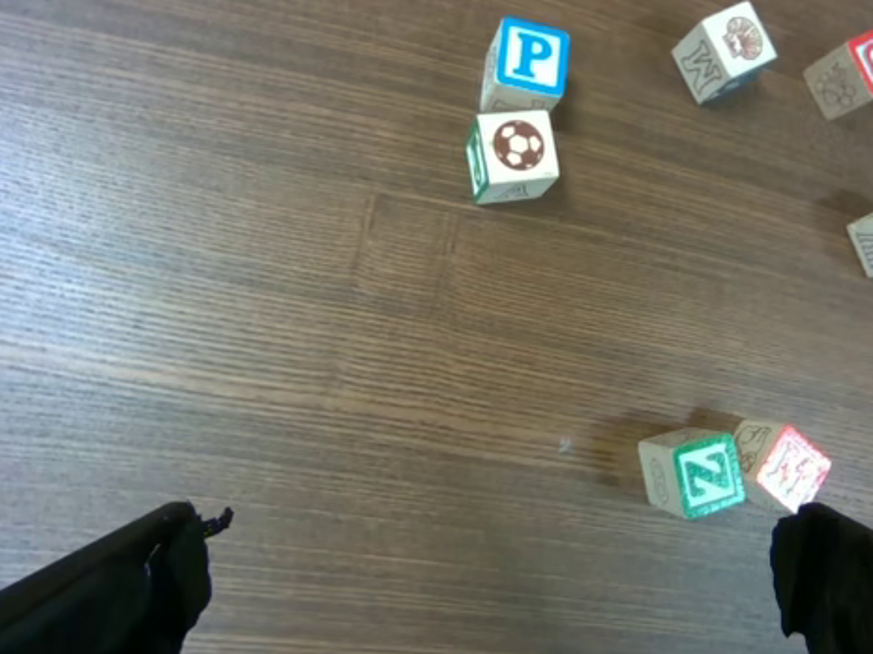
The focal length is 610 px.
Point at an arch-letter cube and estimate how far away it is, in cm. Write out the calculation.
Pixel: (690, 456)
Edges: (645, 483), (738, 463)
Size in pixels = sqrt((738 - 645)^2 + (483 - 463)^2) = 95 px
True size: about 4.1 cm
Depth = focal length * true size / size in pixels = 610 * 4.1 / 95 = 26.3 cm
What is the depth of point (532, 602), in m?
0.26
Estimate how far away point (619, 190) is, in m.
0.29
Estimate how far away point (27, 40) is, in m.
0.24
